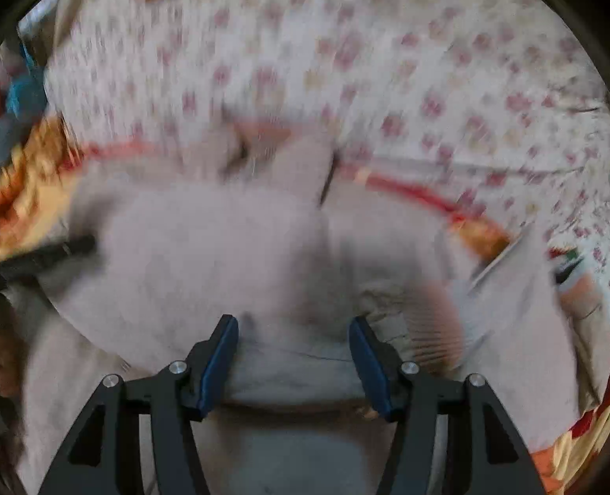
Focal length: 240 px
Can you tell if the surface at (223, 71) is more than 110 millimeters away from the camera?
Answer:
yes
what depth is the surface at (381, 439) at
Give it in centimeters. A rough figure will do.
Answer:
9 centimeters
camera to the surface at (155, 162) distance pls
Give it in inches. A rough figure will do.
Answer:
10 inches
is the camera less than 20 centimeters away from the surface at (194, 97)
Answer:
no
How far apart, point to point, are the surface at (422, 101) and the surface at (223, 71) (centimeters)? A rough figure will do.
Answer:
24 centimeters
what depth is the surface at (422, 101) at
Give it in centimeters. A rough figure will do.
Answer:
21 centimeters
